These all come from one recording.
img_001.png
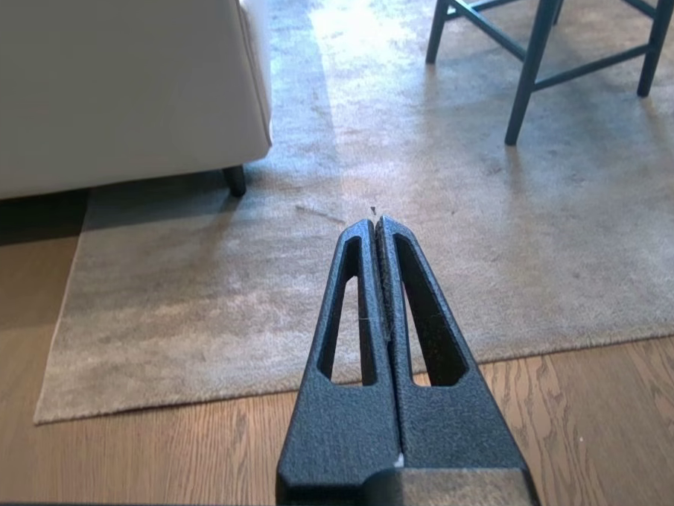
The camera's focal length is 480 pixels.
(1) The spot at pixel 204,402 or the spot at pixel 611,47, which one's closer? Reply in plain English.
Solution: That's the spot at pixel 204,402.
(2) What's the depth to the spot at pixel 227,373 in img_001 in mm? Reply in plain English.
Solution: Depth: 798 mm.
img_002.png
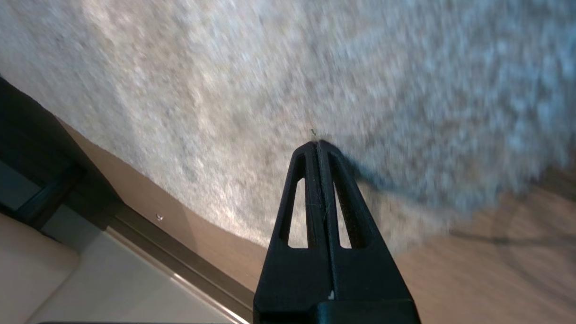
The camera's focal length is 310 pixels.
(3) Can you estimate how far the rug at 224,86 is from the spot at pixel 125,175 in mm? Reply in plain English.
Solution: ~423 mm
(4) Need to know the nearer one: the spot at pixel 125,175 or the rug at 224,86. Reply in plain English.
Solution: The rug at 224,86.
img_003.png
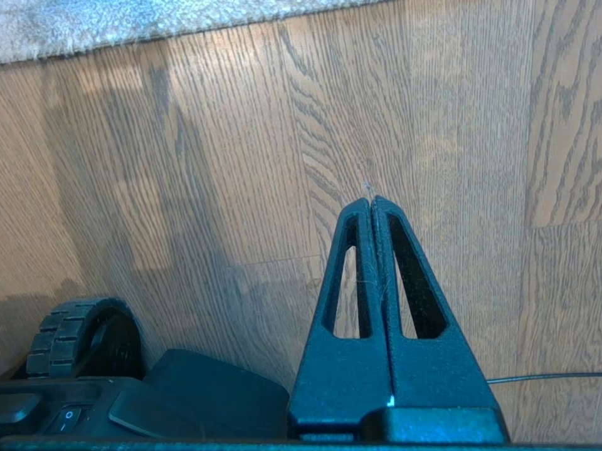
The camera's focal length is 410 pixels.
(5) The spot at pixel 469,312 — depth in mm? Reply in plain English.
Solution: 515 mm, roughly.
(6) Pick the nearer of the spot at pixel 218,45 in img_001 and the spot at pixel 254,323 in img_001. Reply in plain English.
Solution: The spot at pixel 218,45 in img_001 is closest.
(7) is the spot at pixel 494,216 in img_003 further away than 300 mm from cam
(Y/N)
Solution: Y.
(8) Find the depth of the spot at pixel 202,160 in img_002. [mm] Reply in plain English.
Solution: Roughly 218 mm from the viewpoint.
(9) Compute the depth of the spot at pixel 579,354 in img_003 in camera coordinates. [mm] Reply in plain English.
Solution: It's about 528 mm away.
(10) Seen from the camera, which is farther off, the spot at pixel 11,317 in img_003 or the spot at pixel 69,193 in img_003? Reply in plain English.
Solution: That's the spot at pixel 11,317 in img_003.
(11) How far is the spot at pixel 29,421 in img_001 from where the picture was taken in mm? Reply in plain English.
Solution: Depth: 784 mm.
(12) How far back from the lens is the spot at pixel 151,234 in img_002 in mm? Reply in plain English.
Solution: Maybe 678 mm.
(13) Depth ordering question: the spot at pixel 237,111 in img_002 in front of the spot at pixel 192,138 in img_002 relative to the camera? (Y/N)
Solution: Y.
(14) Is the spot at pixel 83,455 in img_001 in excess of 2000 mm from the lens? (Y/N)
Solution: N.
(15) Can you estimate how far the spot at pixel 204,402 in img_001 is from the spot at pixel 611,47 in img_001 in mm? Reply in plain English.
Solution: It's about 1312 mm.
